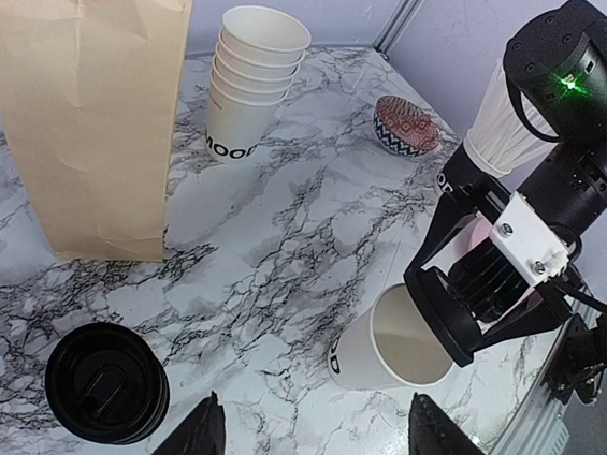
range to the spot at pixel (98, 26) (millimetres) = 132
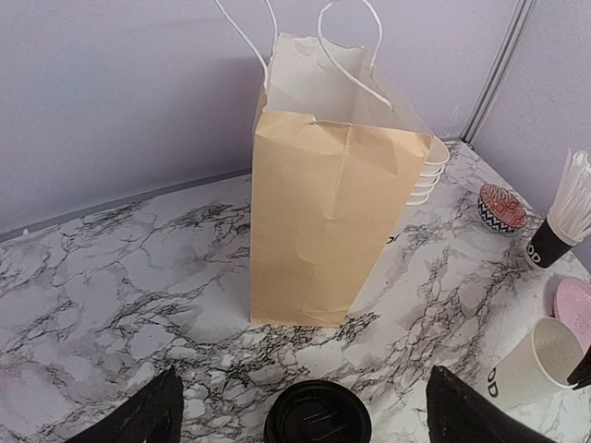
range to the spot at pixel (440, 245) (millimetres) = 495
